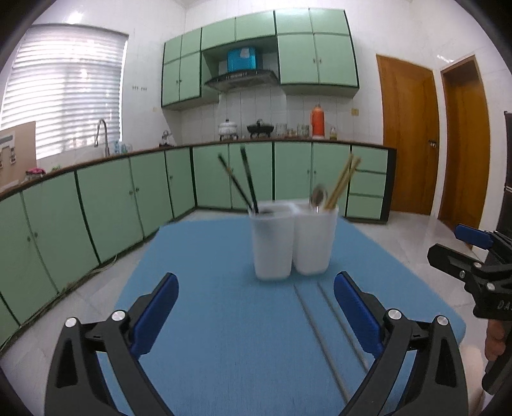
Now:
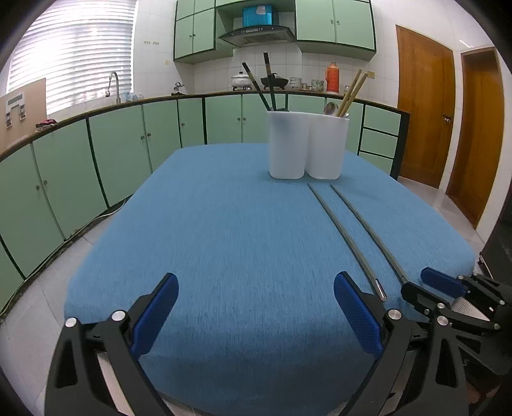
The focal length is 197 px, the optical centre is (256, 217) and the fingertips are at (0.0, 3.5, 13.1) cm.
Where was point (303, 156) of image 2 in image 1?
[289, 255]
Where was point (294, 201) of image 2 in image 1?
[279, 314]
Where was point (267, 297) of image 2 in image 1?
out of view
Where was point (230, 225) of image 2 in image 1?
[217, 352]
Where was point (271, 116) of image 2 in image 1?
[254, 222]
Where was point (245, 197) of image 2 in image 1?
[230, 313]
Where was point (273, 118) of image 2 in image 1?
[255, 224]
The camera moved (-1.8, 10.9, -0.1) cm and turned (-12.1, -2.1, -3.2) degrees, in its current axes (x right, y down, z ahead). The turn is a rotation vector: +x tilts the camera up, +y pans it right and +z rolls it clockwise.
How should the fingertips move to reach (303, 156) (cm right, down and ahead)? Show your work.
Same point in image 1: (289, 255)
Lens distortion: too large to triangulate
Depth ~ 33.4 cm
Right of the camera ~ 8.5 cm
Down from the camera ~ -11.1 cm
Offset = (right, down, depth) - fingertips = (8.5, -11.1, 33.4) - (0.0, 3.5, 13.1) = (8.5, -14.6, 20.3) cm
Between the fingers? no
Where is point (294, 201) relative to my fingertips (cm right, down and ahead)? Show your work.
Same point in image 1: (279, 314)
Lens distortion: too large to triangulate
Depth ~ 28.0 cm
Right of the camera ~ 5.5 cm
Down from the camera ~ -2.4 cm
Offset = (right, down, depth) - fingertips = (5.5, -2.4, 28.0) - (0.0, 3.5, 13.1) = (5.5, -5.9, 14.9) cm
Between the fingers? no
